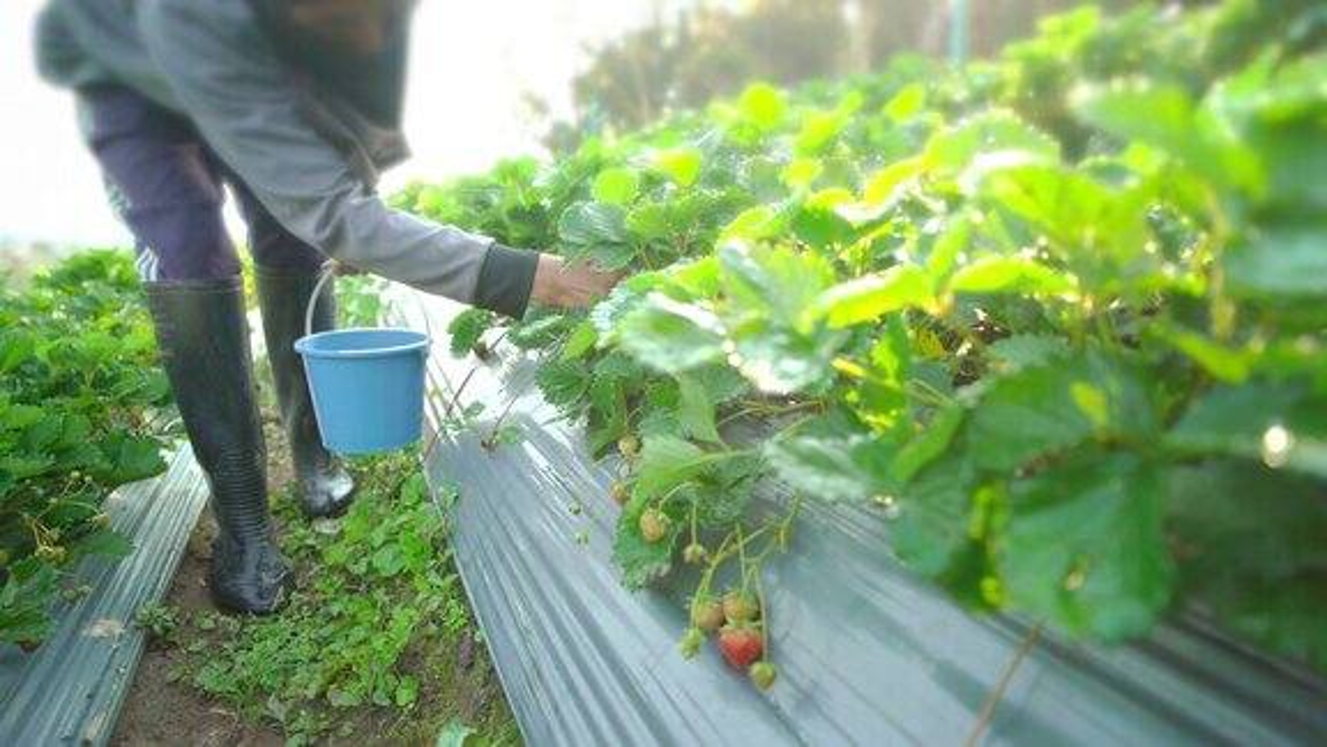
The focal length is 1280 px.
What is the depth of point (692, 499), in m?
0.98
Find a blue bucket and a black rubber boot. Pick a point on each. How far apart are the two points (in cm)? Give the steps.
Blue bucket: pixel (367, 388), depth ~ 142.7 cm
Black rubber boot: pixel (222, 434), depth ~ 153.2 cm
Difference in the image plane ~ 20.6 cm
Depth difference = 153.2 - 142.7 = 10.5 cm
Straight-line distance = sqrt(difference in the image plane**2 + depth difference**2) = sqrt(20.6**2 + 10.5**2) = 23.1 cm
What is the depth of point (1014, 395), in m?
0.71
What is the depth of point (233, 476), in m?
1.55
